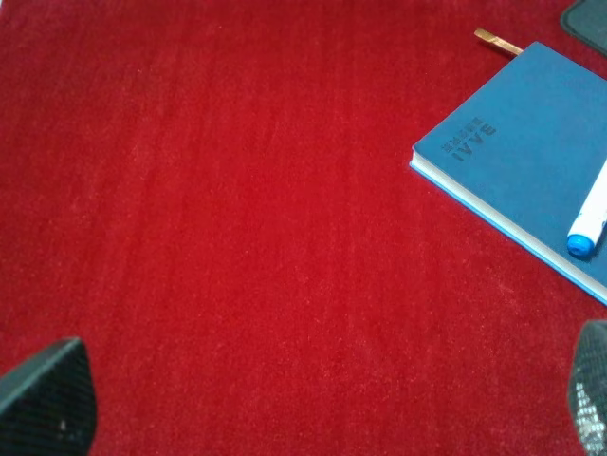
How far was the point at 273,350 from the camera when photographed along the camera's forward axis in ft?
1.150

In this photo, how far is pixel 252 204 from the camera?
1.327ft

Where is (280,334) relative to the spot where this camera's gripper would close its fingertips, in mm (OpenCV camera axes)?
(-21, 33, 232)

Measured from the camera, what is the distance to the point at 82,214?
1.325ft

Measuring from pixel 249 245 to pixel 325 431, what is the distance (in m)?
0.130

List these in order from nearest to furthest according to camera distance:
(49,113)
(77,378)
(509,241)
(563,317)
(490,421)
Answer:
1. (77,378)
2. (490,421)
3. (563,317)
4. (509,241)
5. (49,113)

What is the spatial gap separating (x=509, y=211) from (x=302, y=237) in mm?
137

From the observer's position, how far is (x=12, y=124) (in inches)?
17.58

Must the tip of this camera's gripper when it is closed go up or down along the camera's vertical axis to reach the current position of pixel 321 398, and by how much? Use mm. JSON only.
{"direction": "down", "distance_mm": 67}

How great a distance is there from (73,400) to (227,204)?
0.313 meters

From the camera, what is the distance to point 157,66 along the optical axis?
1.558 ft

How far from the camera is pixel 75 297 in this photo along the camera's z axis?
372 mm

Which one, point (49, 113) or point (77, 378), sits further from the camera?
point (49, 113)

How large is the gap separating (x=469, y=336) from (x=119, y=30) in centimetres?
38.0

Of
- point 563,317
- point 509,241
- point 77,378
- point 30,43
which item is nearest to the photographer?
point 77,378

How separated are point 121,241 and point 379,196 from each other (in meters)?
0.180

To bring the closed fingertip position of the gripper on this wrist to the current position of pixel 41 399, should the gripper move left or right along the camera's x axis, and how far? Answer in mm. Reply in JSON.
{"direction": "left", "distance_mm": 45}

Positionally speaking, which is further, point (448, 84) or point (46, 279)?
point (448, 84)

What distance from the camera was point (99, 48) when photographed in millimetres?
487

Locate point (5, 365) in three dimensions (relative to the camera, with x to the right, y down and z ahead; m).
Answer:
(-0.183, 0.080, 0.349)

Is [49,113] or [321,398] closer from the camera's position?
[321,398]

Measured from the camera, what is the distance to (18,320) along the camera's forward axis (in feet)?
1.195

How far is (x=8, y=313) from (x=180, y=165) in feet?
0.491

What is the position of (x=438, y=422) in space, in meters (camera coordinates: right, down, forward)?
(0.073, 0.107, 0.327)

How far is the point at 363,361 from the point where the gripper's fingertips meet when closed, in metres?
0.229

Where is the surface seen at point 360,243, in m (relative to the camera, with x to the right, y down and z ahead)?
(0.035, 0.008, 0.387)

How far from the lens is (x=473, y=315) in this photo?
1.176ft
